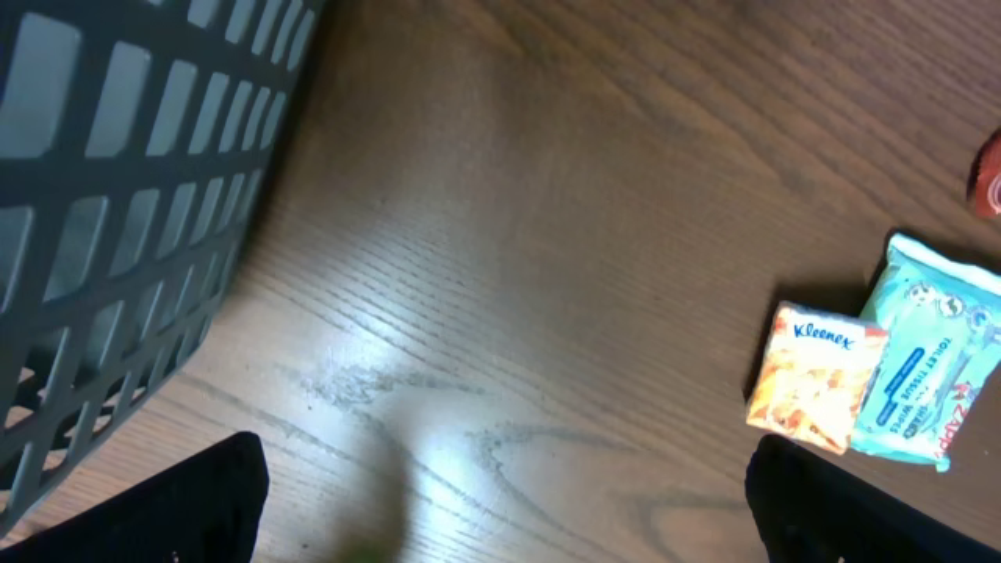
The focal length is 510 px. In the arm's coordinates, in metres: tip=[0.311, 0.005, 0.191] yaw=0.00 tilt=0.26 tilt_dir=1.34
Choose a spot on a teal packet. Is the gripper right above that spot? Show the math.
Teal packet: pixel (932, 304)
Where the gripper would land: (480, 271)
Gap right in the picture ≈ 0.254 m
Gap up in the picture ≈ -0.013 m
Picture right, in the arm's axes = (cos(yaw), sin(yaw)) = (cos(0.00), sin(0.00)) = (1.000, 0.000)
Picture up, in the arm's axes = (-sin(yaw), cos(yaw)) = (0.000, 1.000)
Move = gap right · picture right + gap up · picture up = 0.254 · (1.000, 0.000) + (-0.013) · (0.000, 1.000) = (0.254, -0.013) m
Goal = tip + move = (0.311, 0.005) + (0.254, -0.013) = (0.565, -0.008) m
Distance to move = √(0.254² + (-0.013)²) = 0.254 m
Lined up (within 0.02 m)? 0.254 ≥ 0.02, so no
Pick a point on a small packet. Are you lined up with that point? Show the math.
Small packet: pixel (825, 346)
Where the gripper would land: (480, 271)
Gap right in the picture ≈ 0.191 m
Gap up in the picture ≈ -0.037 m
Picture right, in the arm's axes = (cos(yaw), sin(yaw)) = (cos(0.00), sin(0.00)) = (1.000, 0.000)
Picture up, in the arm's axes = (-sin(yaw), cos(yaw)) = (0.000, 1.000)
Move = gap right · picture right + gap up · picture up = 0.191 · (1.000, 0.000) + (-0.037) · (0.000, 1.000) = (0.191, -0.037) m
Goal = tip + move = (0.311, 0.005) + (0.191, -0.037) = (0.502, -0.032) m
Distance to move = √(0.191² + (-0.037)²) = 0.195 m
Lined up (within 0.02 m)? 0.195 ≥ 0.02, so no
